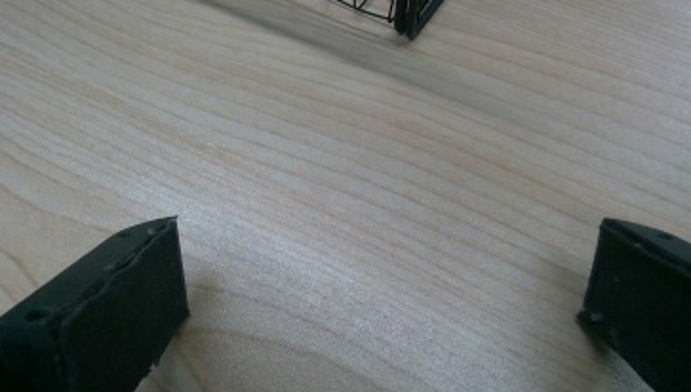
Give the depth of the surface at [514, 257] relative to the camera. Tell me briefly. Around 0.099 m.
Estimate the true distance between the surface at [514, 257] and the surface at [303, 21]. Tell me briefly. approx 0.098 m
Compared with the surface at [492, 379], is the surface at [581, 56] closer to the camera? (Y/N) N.
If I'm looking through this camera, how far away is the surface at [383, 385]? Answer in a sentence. Its depth is about 0.086 m.
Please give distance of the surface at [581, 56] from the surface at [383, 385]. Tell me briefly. Around 0.116 m, point to point.
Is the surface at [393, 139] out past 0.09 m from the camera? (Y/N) Y.
